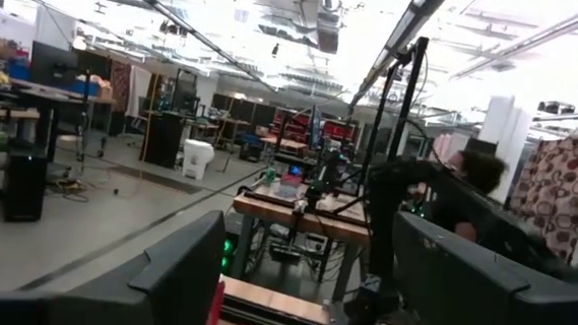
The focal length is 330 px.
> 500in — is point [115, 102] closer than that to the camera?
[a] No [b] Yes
b
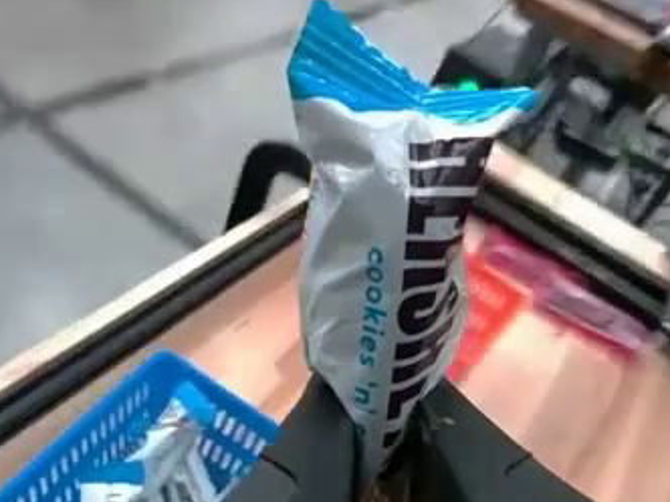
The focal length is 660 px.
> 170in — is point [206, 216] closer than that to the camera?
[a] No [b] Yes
b
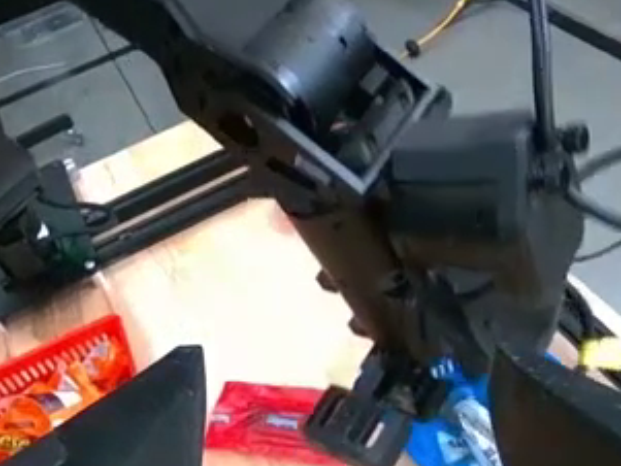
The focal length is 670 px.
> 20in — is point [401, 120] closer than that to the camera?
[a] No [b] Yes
b
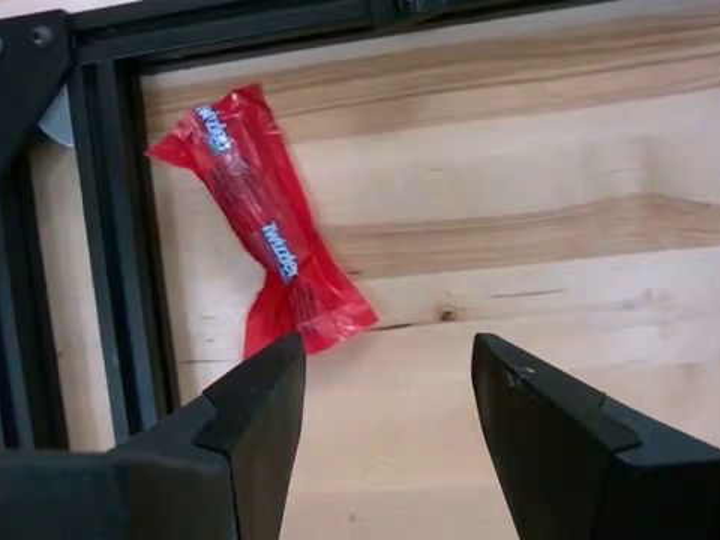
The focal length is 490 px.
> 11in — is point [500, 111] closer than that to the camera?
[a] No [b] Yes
b
